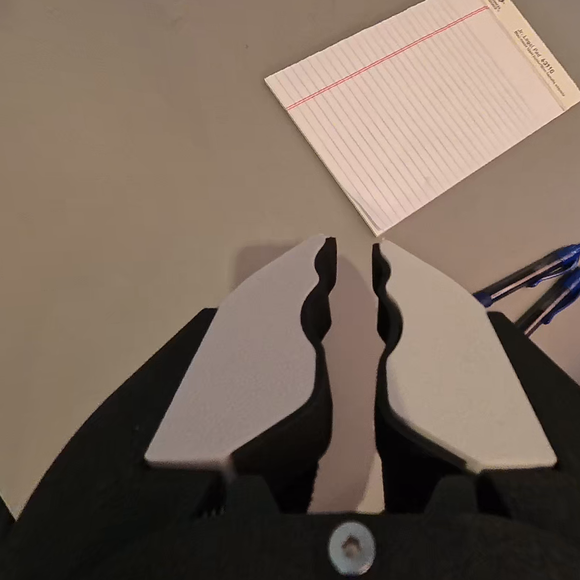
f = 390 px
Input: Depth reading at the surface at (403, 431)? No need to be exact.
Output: 7 cm.
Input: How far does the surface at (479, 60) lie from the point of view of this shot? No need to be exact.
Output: 27 cm.
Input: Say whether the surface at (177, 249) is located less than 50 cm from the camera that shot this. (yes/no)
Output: Yes.
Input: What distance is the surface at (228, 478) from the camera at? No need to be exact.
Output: 6 cm.
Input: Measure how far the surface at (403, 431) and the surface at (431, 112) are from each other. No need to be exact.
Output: 26 cm.
